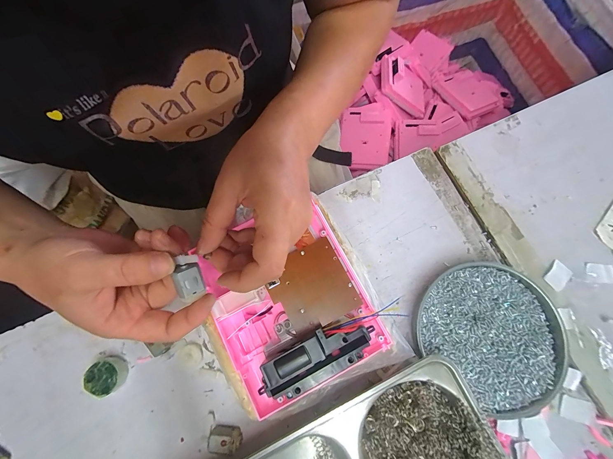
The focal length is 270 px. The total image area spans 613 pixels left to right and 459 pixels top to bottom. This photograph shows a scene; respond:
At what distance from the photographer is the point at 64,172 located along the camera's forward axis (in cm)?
56.2

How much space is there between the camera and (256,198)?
0.175m

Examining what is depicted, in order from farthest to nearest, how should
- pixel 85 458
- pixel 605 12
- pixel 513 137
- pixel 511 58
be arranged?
pixel 511 58 > pixel 605 12 > pixel 513 137 > pixel 85 458

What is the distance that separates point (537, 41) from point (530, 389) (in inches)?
43.00

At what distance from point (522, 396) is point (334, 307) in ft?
0.619

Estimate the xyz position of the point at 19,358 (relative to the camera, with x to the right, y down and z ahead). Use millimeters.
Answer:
(-300, 135, 281)

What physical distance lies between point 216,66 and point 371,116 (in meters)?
0.586

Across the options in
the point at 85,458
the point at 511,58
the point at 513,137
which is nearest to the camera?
the point at 85,458

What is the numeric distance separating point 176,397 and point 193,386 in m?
0.019

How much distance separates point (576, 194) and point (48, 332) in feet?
1.973

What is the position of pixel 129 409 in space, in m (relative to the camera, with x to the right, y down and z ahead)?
(-0.176, 0.179, 0.267)

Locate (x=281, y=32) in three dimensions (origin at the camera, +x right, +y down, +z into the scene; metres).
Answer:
(-0.019, -0.155, 0.211)

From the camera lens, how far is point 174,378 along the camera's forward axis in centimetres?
27.4

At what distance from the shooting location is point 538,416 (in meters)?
0.254

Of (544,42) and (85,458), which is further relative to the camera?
(544,42)

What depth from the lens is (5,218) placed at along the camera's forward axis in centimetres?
21.1

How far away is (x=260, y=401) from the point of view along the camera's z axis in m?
0.232

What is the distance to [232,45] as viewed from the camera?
0.183 metres

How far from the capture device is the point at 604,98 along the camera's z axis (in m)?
0.343

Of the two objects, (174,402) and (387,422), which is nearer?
(387,422)

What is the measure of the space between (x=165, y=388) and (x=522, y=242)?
1.337 ft

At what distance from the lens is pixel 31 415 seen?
0.883 feet

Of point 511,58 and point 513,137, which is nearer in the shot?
point 513,137
